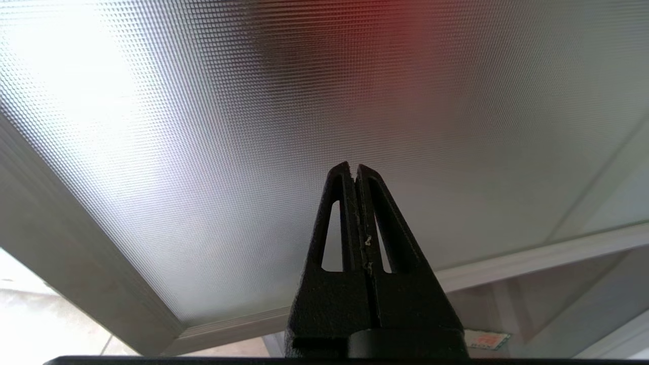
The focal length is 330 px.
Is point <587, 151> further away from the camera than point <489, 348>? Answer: No
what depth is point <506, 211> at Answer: 336mm
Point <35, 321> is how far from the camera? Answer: 1166mm
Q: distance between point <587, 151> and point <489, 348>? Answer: 501mm
